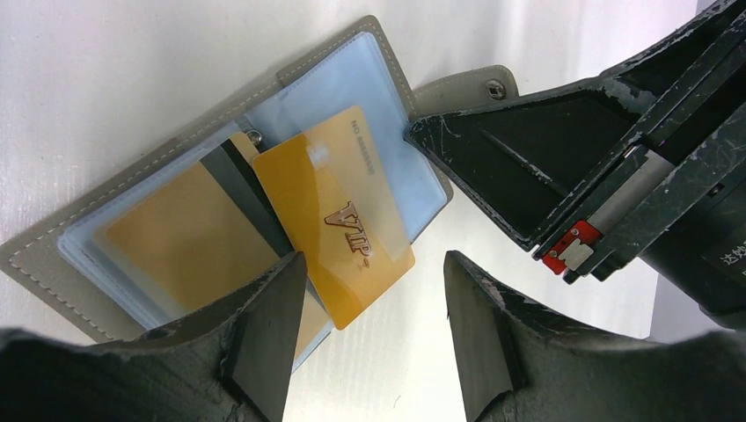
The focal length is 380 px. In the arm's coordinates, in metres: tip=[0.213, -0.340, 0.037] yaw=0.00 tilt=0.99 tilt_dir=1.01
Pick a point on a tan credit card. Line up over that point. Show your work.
Tan credit card: pixel (319, 171)
Spot straight below the gripper: (346, 251)
Error right in the picture ≈ -0.012 m
Error up in the picture ≈ 0.034 m
Picture right, in the arm's axes = (cos(yaw), sin(yaw)) = (cos(0.00), sin(0.00)) = (1.000, 0.000)
Picture up, in the arm's axes = (-sin(yaw), cos(yaw)) = (0.000, 1.000)
Move = error right × picture right + error up × picture up = -0.012 × (1.000, 0.000) + 0.034 × (0.000, 1.000) = (-0.012, 0.034) m
New position = tip + move = (0.213, -0.340) + (-0.012, 0.034) = (0.201, -0.306) m
Distance to move = √((-0.012)² + 0.034²) = 0.036 m
Lined up already (within 0.02 m)? 0.036 ≥ 0.02, so no
